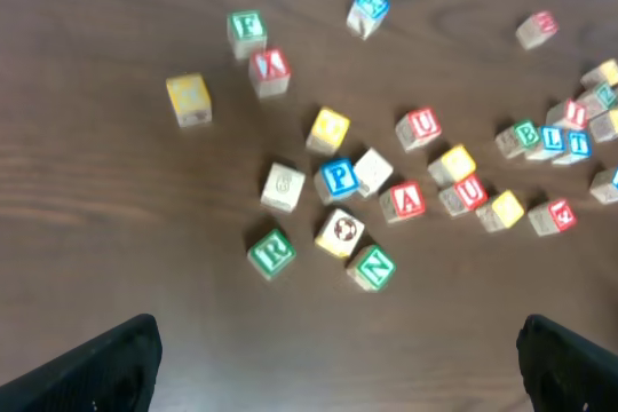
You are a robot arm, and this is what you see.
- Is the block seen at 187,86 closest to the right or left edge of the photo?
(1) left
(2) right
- 1
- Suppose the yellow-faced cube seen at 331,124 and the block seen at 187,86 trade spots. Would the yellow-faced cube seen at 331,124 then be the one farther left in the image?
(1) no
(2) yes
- 2
